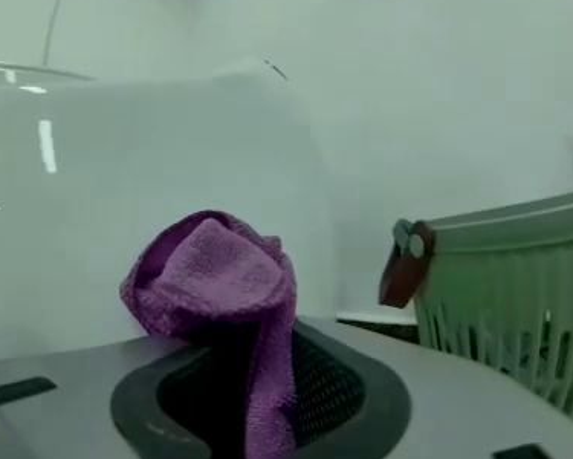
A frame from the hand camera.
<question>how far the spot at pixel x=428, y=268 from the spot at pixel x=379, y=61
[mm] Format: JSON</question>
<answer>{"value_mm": 508}</answer>
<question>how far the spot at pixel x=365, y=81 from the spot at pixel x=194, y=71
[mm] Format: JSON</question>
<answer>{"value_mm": 1030}</answer>
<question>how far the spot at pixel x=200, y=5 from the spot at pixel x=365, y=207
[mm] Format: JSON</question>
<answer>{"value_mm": 1625}</answer>
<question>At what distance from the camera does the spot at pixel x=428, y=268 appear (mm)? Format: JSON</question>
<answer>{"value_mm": 187}</answer>
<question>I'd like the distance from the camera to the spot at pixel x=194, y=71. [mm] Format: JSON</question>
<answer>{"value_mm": 1027}</answer>
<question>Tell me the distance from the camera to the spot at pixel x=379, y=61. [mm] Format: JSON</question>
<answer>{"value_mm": 446}</answer>
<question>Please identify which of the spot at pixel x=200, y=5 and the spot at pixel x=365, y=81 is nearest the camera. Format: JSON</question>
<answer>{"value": "spot at pixel x=365, y=81"}</answer>
